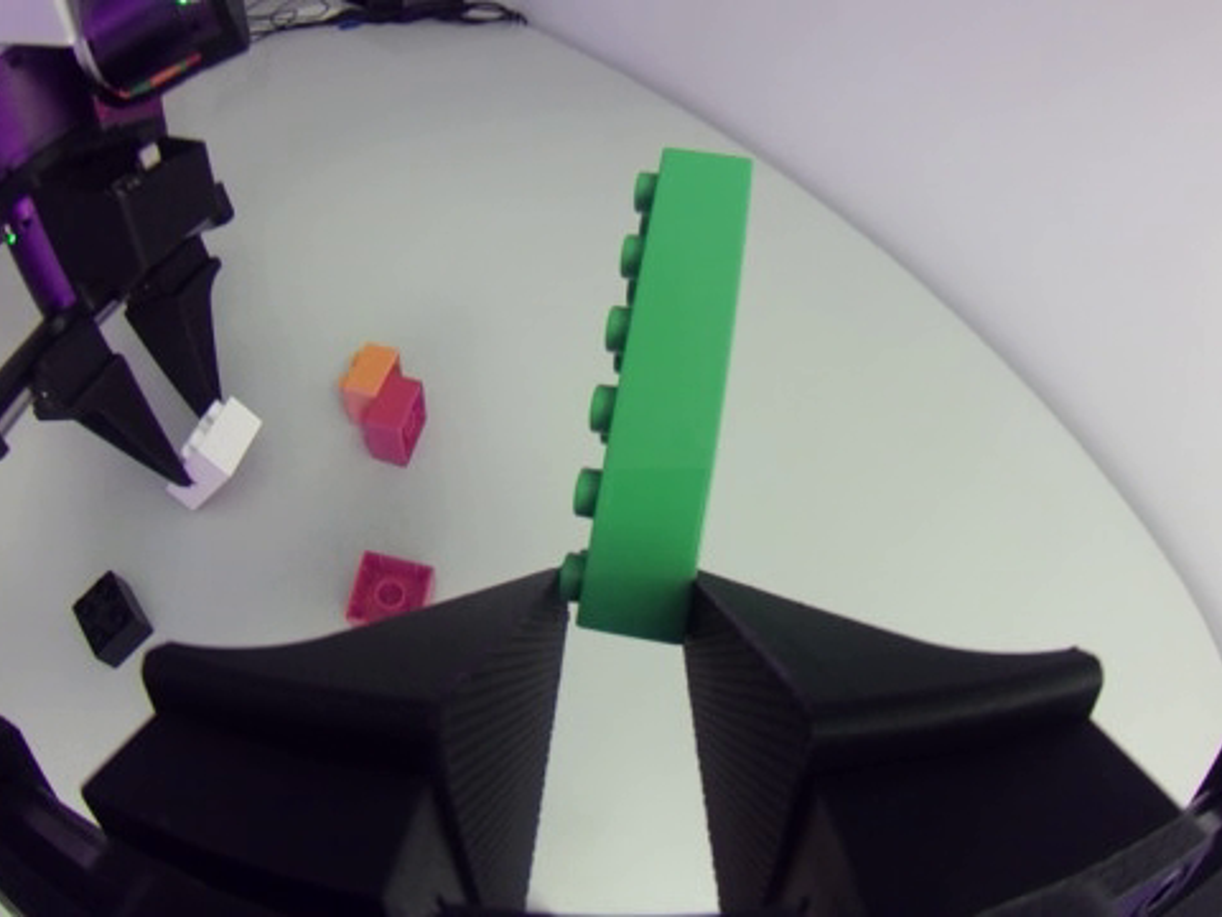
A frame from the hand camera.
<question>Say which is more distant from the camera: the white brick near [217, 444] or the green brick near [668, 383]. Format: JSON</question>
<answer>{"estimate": "white brick"}</answer>
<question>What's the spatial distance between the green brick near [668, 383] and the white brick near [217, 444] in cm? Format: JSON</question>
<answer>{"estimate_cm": 19.4}</answer>
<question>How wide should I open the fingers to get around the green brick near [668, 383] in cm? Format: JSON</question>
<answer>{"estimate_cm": 2.3}</answer>
